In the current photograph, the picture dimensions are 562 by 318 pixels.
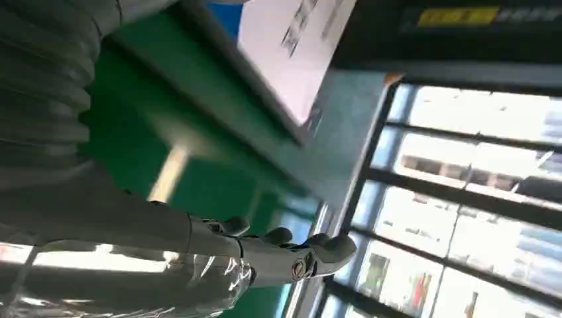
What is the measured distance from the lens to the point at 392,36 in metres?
0.473

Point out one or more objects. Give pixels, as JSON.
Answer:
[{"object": "belt", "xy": [199, 178]}]
